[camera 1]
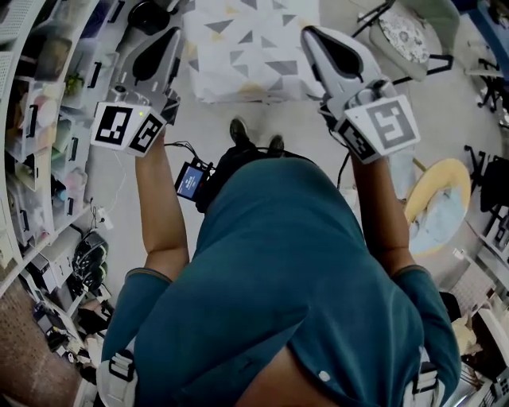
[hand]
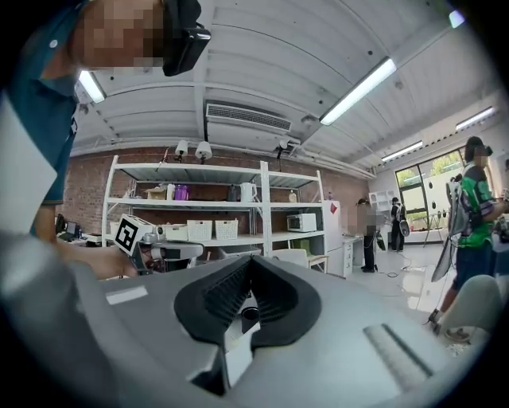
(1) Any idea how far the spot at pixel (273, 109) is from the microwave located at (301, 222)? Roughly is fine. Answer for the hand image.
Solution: 1.8 m.
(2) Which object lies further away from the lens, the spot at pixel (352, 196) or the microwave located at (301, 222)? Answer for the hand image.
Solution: The spot at pixel (352, 196).
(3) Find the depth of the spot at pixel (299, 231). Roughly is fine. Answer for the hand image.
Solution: 1.7 m.
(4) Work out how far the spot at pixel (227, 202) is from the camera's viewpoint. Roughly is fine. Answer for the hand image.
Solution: 1.3 m.
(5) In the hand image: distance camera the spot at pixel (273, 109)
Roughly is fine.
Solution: 1.6 m.
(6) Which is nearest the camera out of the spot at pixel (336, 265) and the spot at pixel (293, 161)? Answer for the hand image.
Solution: The spot at pixel (336, 265).
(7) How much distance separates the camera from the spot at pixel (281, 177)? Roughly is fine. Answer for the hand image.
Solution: 1.7 m.
